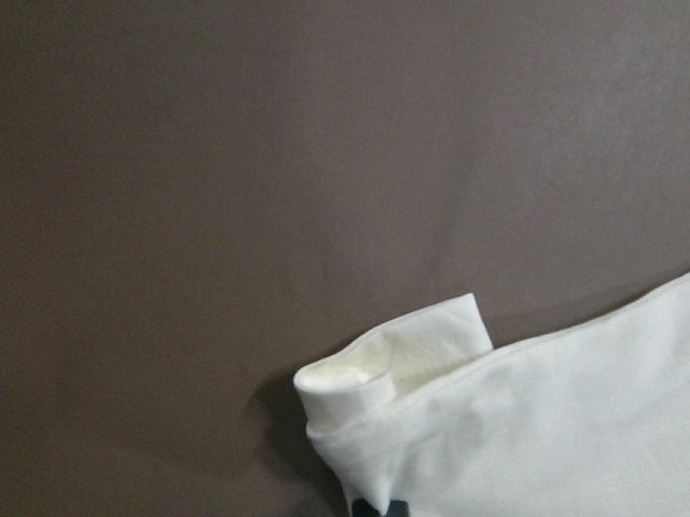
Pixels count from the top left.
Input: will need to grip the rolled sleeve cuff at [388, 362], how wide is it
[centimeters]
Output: 2.2 centimeters
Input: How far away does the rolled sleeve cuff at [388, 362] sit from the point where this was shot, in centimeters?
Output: 15.9 centimeters
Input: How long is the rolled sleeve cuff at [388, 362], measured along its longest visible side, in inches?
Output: 2.4 inches
